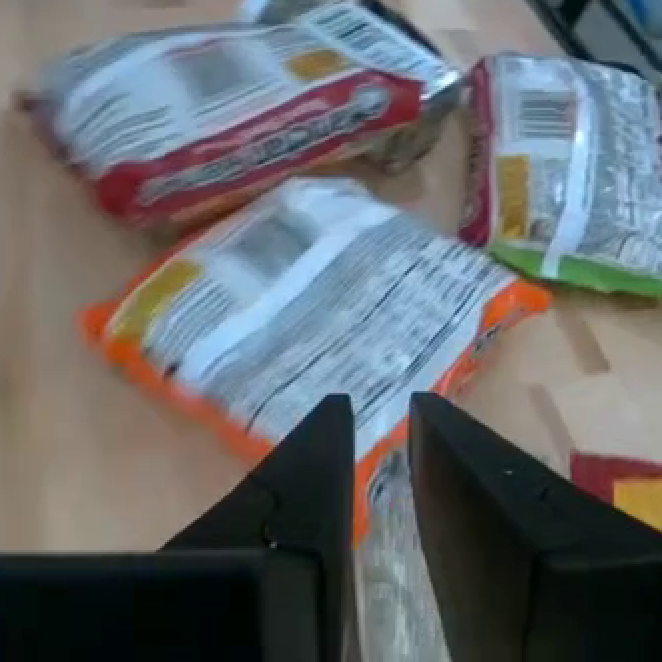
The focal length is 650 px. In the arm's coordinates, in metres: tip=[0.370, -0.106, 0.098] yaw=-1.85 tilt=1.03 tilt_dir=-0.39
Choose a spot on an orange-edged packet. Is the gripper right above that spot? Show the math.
Orange-edged packet: pixel (308, 314)
Spot straight below the gripper: (302, 593)
Offset right in the picture ~ -0.005 m
Offset up in the picture ~ 0.078 m
Picture right, in the arm's axes = (cos(yaw), sin(yaw)) = (cos(-1.85), sin(-1.85)) = (-0.276, -0.961)
Picture up, in the arm's axes = (-sin(yaw), cos(yaw)) = (0.961, -0.276)
Move = offset right * picture right + offset up * picture up = -0.005 * (-0.276, -0.961) + 0.078 * (0.961, -0.276) = (0.076, -0.017) m
Target = tip + move = (0.370, -0.106) + (0.076, -0.017) = (0.446, -0.123) m
Distance to move = sqrt(0.076**2 + (-0.017)**2) = 0.078 m
Lined up (within 0.02 m)? 0.078 >= 0.02, so no
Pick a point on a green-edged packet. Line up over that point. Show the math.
Green-edged packet: pixel (577, 172)
Spot straight below the gripper: (302, 593)
Offset right in the picture ~ 0.110 m
Offset up in the picture ~ 0.164 m
Picture right, in the arm's axes = (cos(yaw), sin(yaw)) = (cos(-1.85), sin(-1.85)) = (-0.276, -0.961)
Picture up, in the arm's axes = (-sin(yaw), cos(yaw)) = (0.961, -0.276)
Move = offset right * picture right + offset up * picture up = 0.110 * (-0.276, -0.961) + 0.164 * (0.961, -0.276) = (0.127, -0.151) m
Target = tip + move = (0.370, -0.106) + (0.127, -0.151) = (0.497, -0.257) m
Distance to move = sqrt(0.127**2 + (-0.151)**2) = 0.197 m
Lined up before moving (within 0.02 m)? 0.197 >= 0.02, so no
